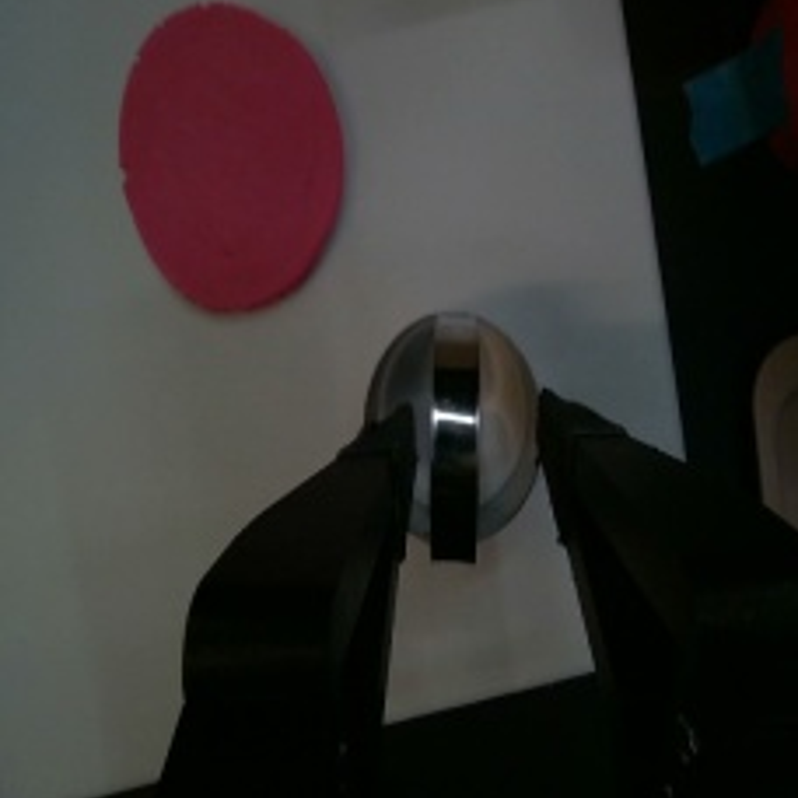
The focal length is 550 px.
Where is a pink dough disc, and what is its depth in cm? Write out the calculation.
Location: (239, 155)
Opposite edges: (120, 157), (344, 157)
Size in pixels = 344 - 120 = 224 px
Real size: about 7.9 cm
Distance from the camera = focal length * real size / size in pixels = 550 * 7.9 / 224 = 19.4 cm
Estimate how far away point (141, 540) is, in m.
0.197
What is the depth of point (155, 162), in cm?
18.9
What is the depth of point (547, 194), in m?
0.195
